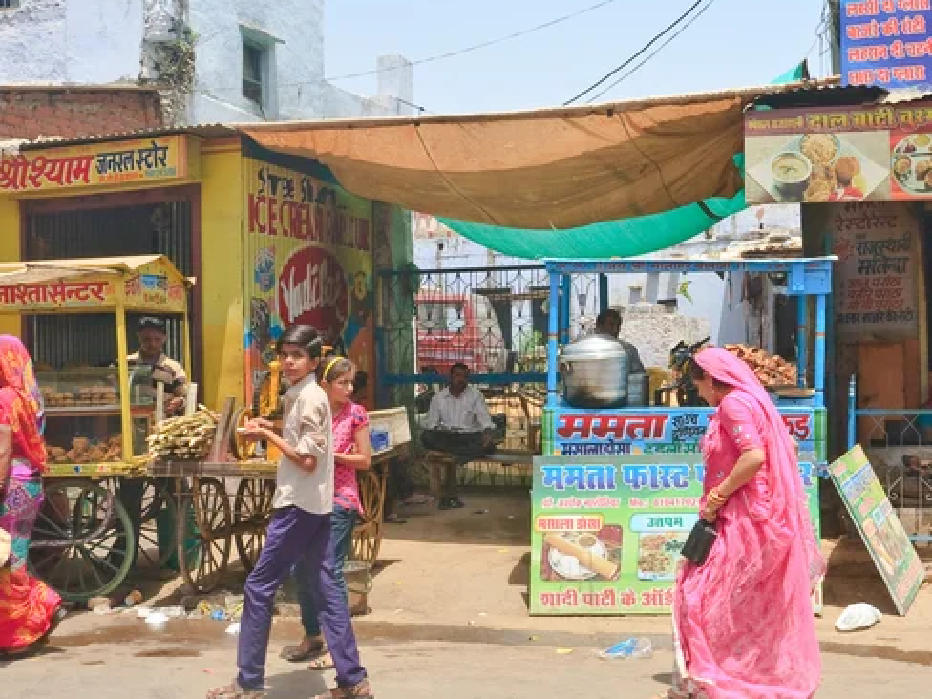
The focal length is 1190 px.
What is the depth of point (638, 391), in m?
7.750
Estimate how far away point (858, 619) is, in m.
6.605
